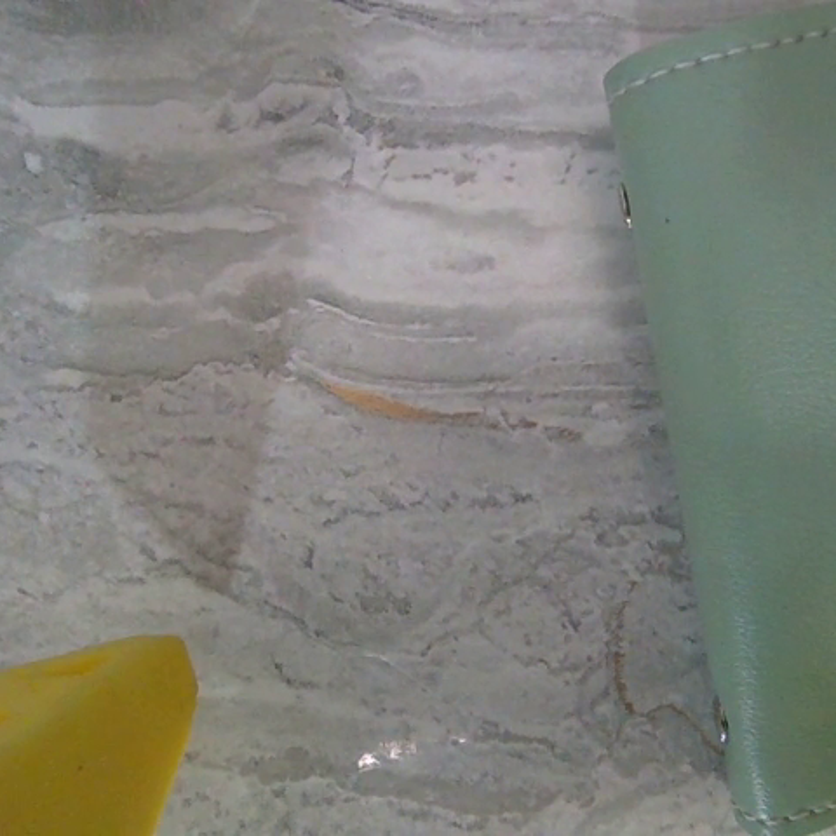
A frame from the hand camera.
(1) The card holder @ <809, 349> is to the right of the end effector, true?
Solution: Yep.
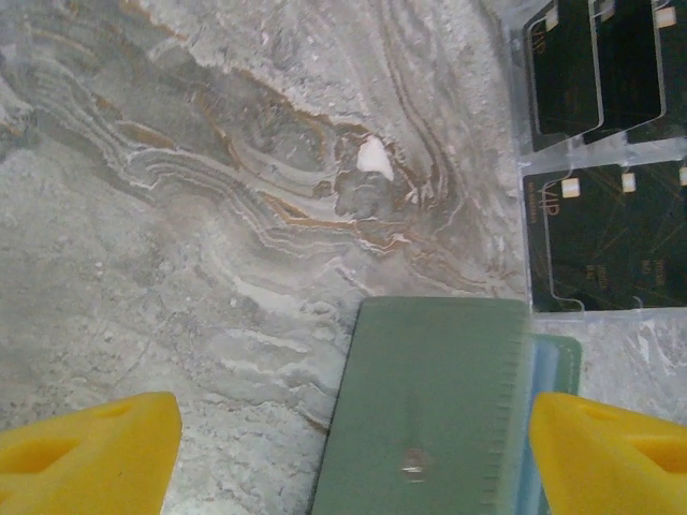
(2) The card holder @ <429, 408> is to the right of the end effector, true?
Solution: Yep.
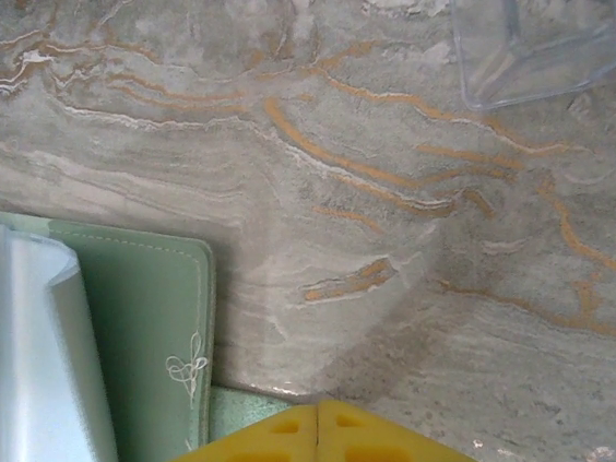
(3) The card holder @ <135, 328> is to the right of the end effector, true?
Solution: Nope.
